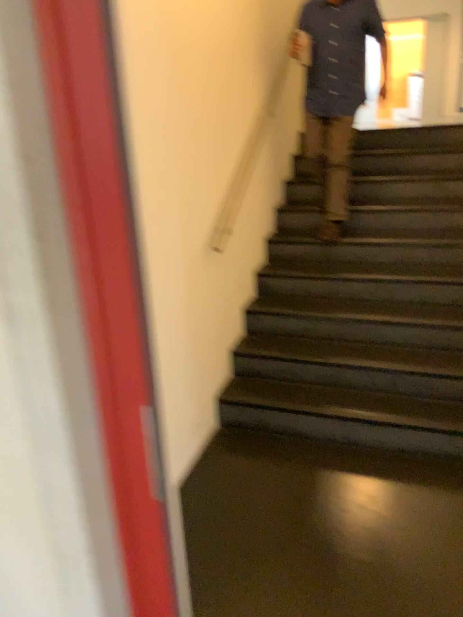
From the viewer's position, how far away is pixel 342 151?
327 cm

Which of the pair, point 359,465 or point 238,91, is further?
point 238,91

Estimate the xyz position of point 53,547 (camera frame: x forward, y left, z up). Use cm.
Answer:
(96, 33, -46)

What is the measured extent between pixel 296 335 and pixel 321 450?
0.74 meters

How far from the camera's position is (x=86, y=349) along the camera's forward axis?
0.86 meters

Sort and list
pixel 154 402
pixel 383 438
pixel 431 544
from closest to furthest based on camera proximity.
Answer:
pixel 154 402
pixel 431 544
pixel 383 438

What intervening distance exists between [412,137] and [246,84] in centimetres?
170

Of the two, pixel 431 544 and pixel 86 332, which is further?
pixel 431 544

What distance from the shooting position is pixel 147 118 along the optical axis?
1.86 meters

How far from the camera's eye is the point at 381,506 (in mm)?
2195

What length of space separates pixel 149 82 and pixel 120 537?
1.53 meters

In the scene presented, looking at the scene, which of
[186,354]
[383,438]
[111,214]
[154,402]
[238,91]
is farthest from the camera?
[238,91]

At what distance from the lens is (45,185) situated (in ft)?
2.41

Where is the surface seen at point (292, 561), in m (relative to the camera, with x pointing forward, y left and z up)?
(1.94, -0.23, -0.99)

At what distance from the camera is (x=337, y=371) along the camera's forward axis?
2848mm

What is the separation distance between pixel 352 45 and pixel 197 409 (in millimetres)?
2344

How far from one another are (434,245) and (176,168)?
192cm

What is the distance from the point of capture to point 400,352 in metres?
2.84

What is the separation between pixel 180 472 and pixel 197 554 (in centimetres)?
34

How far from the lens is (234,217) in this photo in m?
2.86

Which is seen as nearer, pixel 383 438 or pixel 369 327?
pixel 383 438

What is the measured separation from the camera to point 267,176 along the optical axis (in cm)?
344

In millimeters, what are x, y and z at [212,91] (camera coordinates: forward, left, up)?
(2453, 88, 1011)
